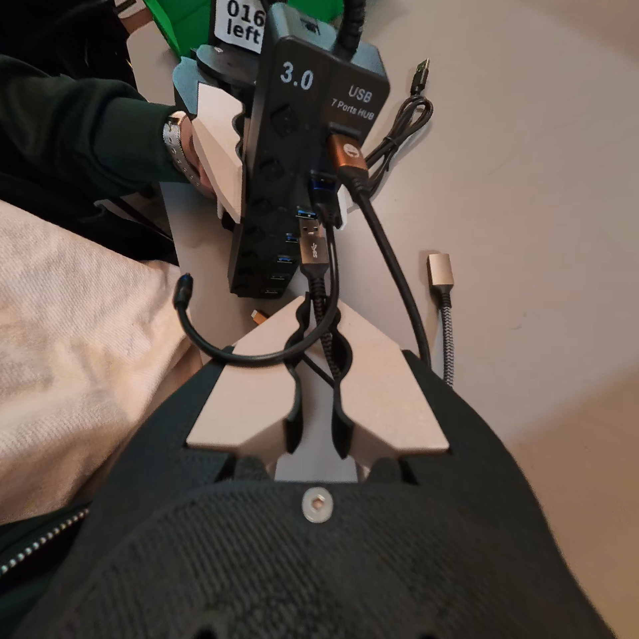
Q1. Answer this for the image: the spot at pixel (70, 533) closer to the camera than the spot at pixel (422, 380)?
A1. nope

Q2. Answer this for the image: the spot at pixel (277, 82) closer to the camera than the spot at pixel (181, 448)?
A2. nope

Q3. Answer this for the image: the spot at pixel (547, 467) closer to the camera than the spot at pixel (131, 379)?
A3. yep

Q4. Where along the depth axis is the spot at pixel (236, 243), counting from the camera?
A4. Roughly 17.3 centimetres from the viewpoint.

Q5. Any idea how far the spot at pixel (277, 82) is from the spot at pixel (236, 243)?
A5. ~9.5 centimetres

